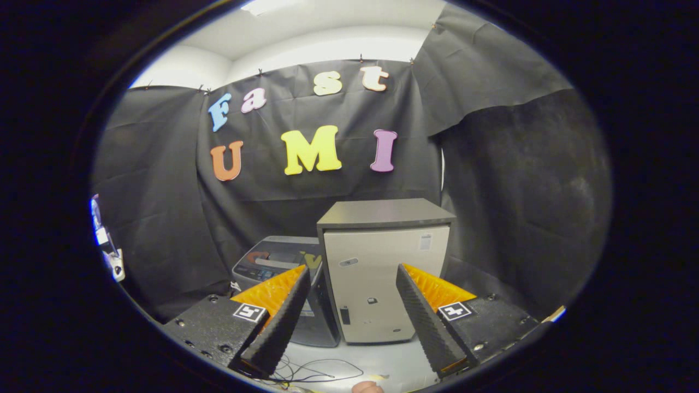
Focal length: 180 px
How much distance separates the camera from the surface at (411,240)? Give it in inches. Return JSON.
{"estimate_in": 16.7}
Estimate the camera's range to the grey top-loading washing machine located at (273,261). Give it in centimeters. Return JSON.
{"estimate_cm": 78.1}
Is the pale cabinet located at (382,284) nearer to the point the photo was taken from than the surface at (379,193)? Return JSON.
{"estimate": true}
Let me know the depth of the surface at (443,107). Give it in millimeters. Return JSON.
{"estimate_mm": 611}
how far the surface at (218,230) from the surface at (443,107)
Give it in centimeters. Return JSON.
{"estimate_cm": 175.0}
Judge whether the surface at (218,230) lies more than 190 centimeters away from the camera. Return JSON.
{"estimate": false}
